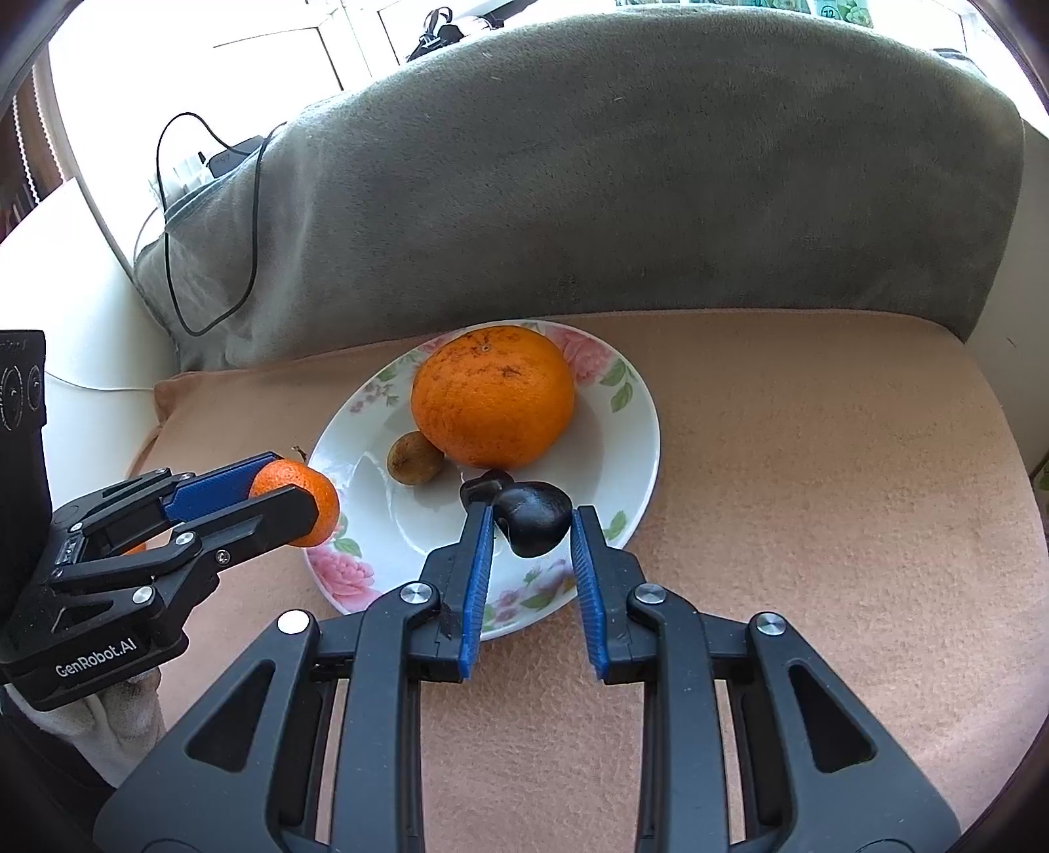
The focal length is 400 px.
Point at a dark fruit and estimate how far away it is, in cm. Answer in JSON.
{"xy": [533, 514], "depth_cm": 11.4}
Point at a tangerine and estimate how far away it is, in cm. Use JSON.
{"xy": [493, 398], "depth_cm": 15.8}
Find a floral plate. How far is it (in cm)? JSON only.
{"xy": [606, 457], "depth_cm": 16.9}
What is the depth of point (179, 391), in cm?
37.5
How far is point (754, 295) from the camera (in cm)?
20.1
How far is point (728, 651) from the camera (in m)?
0.06
